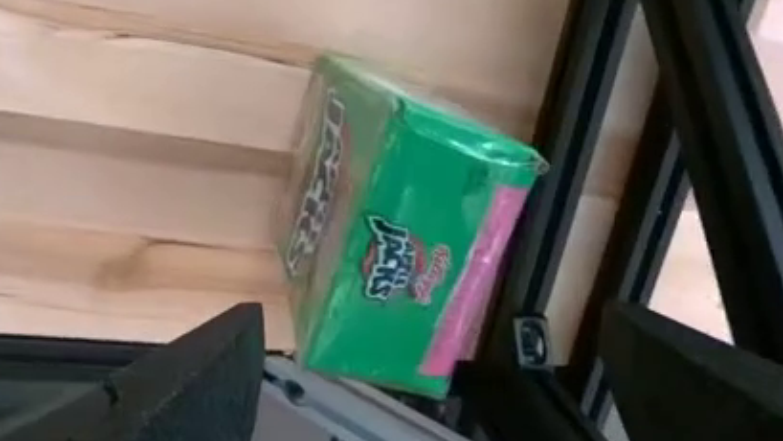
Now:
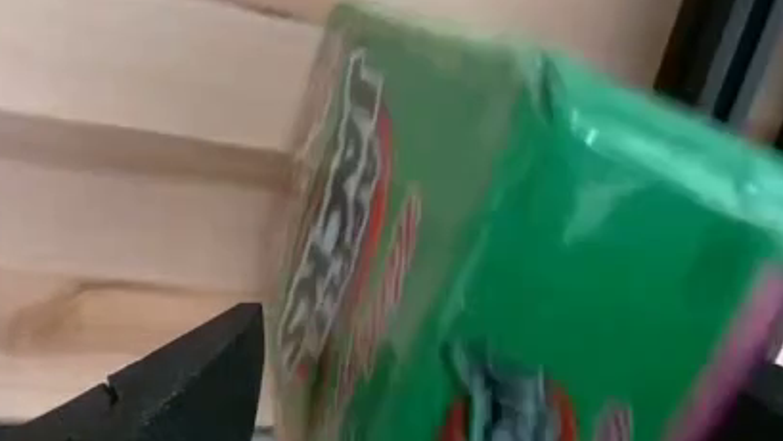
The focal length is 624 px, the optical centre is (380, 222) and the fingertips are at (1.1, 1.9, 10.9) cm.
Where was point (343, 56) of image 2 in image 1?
[324, 90]
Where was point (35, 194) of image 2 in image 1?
[123, 180]
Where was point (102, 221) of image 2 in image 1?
[166, 198]
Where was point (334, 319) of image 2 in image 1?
[320, 232]
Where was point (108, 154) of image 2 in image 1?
[174, 154]
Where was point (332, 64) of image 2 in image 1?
[316, 95]
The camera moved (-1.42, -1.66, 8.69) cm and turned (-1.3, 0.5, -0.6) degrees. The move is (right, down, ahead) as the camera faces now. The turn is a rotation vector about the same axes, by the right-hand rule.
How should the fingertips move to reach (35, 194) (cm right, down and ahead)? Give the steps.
In image 1: (123, 180)
Lens distortion: small
Corrected for the turn = (123, 180) rotated by (1.3, -0.5, 0.6) degrees = (117, 163)
Disparity in x = 117 - 35 = 82 px
Pixels from centre = 117 - 380 = -263 px
Depth = (focal length × move right - pixels from centre × move ahead) / disparity = (624 × (-1.42) - (-263) × 8.69) / 82 = (-886.08 - (-2285.47)) / 82 = 1399.39 / 82 = 17.1 cm
Right of the camera = (x - centre x) × depth / focal length = (35 - 380) × 17.1 / 624 = -9.5 cm
Down from the camera = (y - centre y) × depth / focal length = (194 - 222) × 17.1 / 624 = -0.8 cm
Offset = (right, down, depth) - fingertips = (-9.5, -0.8, 17.1) - (1.1, 1.9, 10.9) = (-10.6, -2.7, 6.2) cm
Is that point where the fingertips would close? no
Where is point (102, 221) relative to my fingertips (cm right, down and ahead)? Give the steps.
In image 1: (166, 198)
Lens distortion: small
Corrected for the turn = (166, 198) rotated by (1.3, -0.5, 0.6) degrees = (160, 181)
Disparity in x = 160 - 102 = 58 px
Pixels from centre = 160 - 380 = -220 px
Depth = (focal length × move right - pixels from centre × move ahead) / disparity = (624 × (-1.42) - (-220) × 8.69) / 58 = (-886.08 - (-1911.8)) / 58 = 1025.72 / 58 = 17.7 cm
Right of the camera = (x - centre x) × depth / focal length = (102 - 380) × 17.7 / 624 = -7.9 cm
Down from the camera = (y - centre y) × depth / focal length = (221 - 222) × 17.7 / 624 = 0.0 cm
Offset = (right, down, depth) - fingertips = (-7.9, 0.0, 17.7) - (1.1, 1.9, 10.9) = (-9.0, -1.9, 6.8) cm
Is that point where the fingertips would close? no
